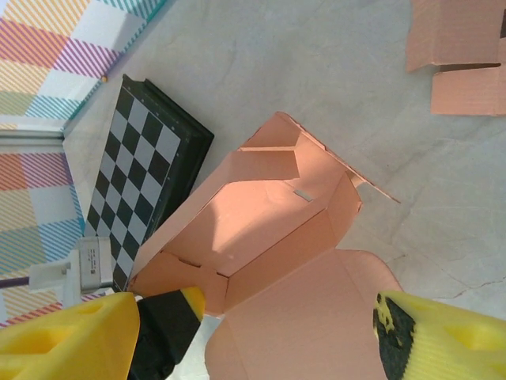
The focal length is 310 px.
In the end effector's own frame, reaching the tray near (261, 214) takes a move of 8 mm to the right, 65 mm down and 164 mm forward.
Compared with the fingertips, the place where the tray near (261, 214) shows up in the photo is higher.
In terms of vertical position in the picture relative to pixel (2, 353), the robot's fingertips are further up.
